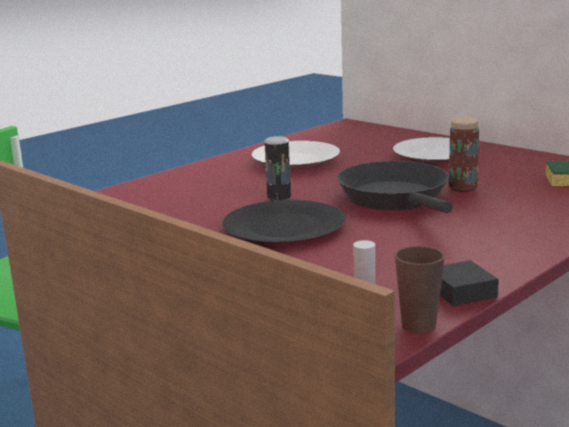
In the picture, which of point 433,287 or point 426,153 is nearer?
point 433,287

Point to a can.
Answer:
(277, 168)

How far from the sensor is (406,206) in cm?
175.0

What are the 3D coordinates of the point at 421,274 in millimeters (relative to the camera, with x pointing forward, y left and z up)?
(1197, -194, -86)

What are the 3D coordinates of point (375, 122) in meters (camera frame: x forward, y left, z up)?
(2.487, -0.267, 0.267)

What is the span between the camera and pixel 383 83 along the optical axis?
7.966ft

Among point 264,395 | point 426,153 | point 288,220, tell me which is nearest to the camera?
point 264,395

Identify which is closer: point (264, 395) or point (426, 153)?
point (264, 395)

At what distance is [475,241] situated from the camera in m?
1.573

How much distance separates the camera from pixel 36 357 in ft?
6.207

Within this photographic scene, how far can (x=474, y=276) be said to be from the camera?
1.344 meters

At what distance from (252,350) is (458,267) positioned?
1.182ft

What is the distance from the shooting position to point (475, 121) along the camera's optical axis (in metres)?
1.809

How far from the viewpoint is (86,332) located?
1.692m

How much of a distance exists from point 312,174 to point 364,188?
0.568 ft

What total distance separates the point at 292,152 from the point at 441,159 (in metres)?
0.390

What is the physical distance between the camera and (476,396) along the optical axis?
2.492 meters

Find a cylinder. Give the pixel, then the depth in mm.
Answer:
(364, 261), 1377 mm

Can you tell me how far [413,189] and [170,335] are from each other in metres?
0.680
